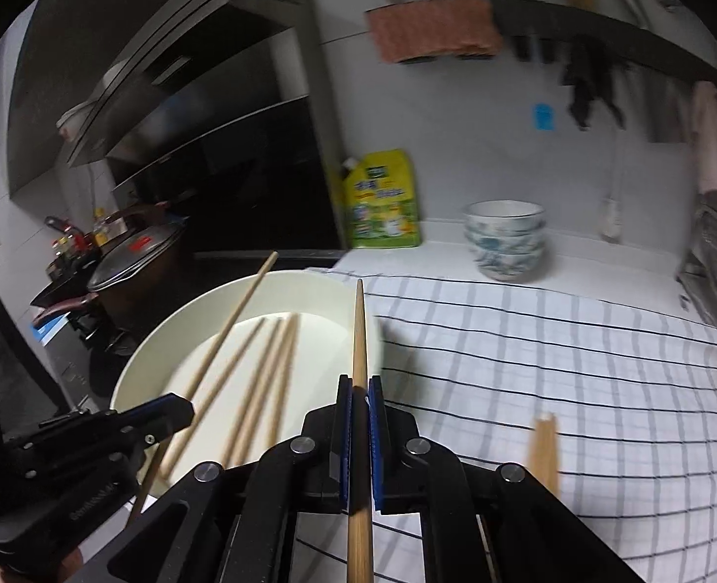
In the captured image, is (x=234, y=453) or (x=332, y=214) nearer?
(x=234, y=453)

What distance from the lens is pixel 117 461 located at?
0.261 feet

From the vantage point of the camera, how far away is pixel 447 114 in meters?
0.417

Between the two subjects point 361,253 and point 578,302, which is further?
point 361,253

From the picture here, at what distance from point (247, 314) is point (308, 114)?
325mm

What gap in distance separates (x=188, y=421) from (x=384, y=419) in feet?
0.429

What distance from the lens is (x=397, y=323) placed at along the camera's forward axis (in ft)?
1.228

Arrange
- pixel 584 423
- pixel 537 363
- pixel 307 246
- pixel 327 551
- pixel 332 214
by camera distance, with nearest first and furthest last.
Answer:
pixel 327 551, pixel 584 423, pixel 537 363, pixel 332 214, pixel 307 246

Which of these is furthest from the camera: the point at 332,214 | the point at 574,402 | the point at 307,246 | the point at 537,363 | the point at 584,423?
the point at 307,246

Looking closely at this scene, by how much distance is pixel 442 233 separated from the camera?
0.530 metres

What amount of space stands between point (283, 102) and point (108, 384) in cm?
56.2

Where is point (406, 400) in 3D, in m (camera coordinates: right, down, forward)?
(0.047, 0.105, 0.279)

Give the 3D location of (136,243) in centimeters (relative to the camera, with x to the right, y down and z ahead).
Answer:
(-32.8, -7.9, 35.8)

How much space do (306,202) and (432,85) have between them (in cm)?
30.4

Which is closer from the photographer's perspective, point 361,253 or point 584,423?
point 584,423

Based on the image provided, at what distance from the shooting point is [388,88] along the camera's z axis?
429 millimetres

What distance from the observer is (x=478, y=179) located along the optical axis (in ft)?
1.499

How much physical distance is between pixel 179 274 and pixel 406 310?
0.334m

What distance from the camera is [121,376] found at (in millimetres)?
253

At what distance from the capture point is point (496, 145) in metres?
0.411

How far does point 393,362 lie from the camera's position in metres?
0.322

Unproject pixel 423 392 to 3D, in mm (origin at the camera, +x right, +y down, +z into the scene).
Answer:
(64, 98, 282)

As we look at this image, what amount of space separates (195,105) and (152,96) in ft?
0.622
